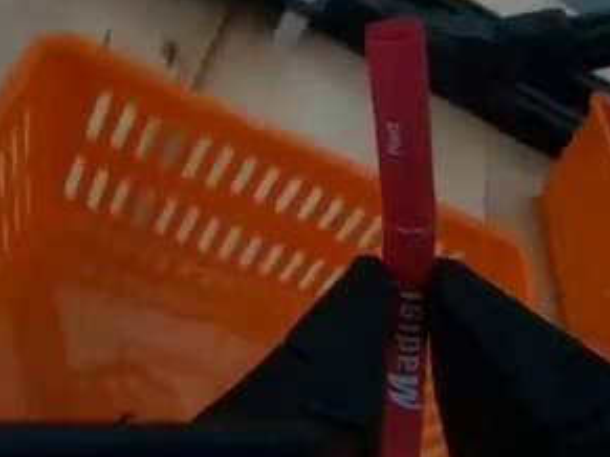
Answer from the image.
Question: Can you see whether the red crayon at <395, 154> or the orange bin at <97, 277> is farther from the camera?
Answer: The orange bin

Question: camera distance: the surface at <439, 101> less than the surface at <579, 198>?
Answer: Nope

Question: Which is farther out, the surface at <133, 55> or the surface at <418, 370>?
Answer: The surface at <133, 55>

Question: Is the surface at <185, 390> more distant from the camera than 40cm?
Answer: Nope

